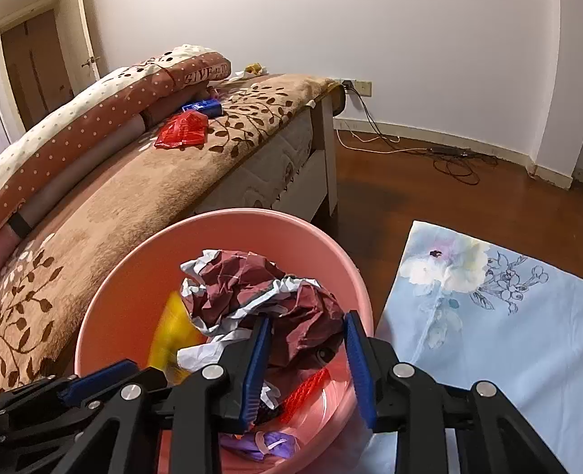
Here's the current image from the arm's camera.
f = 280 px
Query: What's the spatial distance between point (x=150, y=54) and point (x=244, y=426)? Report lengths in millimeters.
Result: 2581 mm
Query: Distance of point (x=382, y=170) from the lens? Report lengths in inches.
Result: 49.3 in
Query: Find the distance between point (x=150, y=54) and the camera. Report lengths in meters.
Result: 1.728 m
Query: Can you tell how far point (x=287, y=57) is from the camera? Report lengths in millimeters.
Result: 1433 mm
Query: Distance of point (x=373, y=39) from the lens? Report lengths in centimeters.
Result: 116.5 cm
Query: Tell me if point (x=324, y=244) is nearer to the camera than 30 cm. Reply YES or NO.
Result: YES
